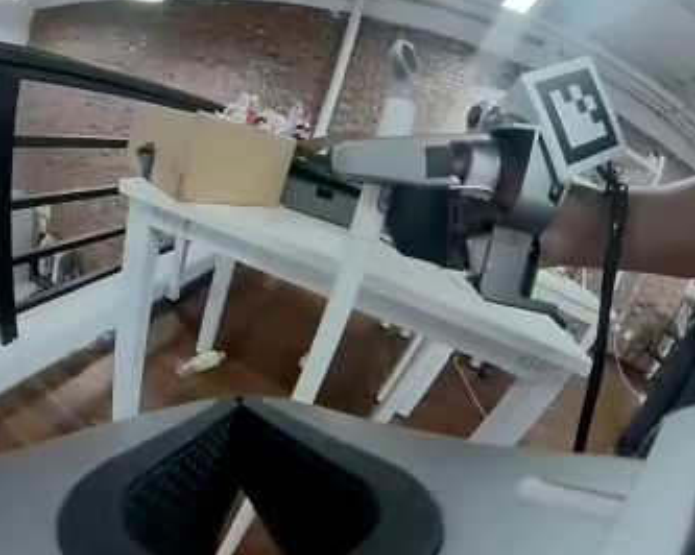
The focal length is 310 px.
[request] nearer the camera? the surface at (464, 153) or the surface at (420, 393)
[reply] Comparing the surface at (464, 153) with the surface at (420, 393), the nearer to the camera is the surface at (464, 153).
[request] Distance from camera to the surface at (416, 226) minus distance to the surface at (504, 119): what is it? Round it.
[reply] Subtracting the depth of the surface at (504, 119) from that of the surface at (416, 226) gives 0.06 m.
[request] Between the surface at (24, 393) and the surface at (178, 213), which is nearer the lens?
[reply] Of the surface at (178, 213) and the surface at (24, 393), the one in front from the camera's view is the surface at (178, 213).
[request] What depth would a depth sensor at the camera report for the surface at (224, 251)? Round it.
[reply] From where the picture was taken, the surface at (224, 251) is about 0.47 m away.
